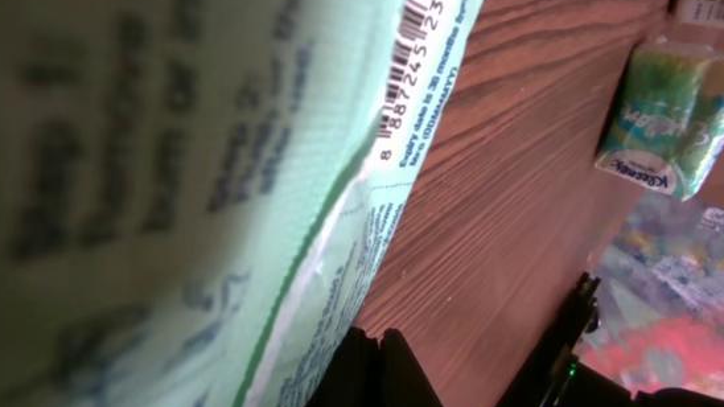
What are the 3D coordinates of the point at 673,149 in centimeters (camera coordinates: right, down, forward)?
(16.0, -2.8, 21.7)

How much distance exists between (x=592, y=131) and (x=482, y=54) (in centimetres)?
15.6

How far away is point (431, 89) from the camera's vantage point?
0.08 m

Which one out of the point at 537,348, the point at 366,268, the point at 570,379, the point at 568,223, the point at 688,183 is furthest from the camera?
the point at 537,348

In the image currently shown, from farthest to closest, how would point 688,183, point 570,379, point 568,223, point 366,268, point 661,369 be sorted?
point 661,369 → point 570,379 → point 568,223 → point 688,183 → point 366,268

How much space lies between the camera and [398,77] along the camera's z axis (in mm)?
70

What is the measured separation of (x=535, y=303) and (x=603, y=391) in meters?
0.15

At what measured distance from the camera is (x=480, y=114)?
0.11 meters

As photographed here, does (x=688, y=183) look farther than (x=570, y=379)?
No

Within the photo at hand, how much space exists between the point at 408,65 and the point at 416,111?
1.1cm

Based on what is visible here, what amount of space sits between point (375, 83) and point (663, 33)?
27.9 cm

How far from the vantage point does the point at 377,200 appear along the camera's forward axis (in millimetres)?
81

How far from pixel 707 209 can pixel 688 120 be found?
0.75m

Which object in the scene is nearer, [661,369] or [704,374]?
[704,374]

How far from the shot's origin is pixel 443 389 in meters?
0.20

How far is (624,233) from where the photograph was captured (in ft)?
2.95

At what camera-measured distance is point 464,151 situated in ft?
0.35

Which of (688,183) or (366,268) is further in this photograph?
(688,183)

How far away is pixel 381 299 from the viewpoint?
0.348ft

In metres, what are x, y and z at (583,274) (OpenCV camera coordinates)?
(0.261, 0.083, 0.504)

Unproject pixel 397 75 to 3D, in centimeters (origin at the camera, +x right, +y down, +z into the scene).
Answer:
(0.6, -2.1, 7.0)

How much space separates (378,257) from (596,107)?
164 millimetres

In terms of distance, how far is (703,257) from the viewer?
0.82 metres
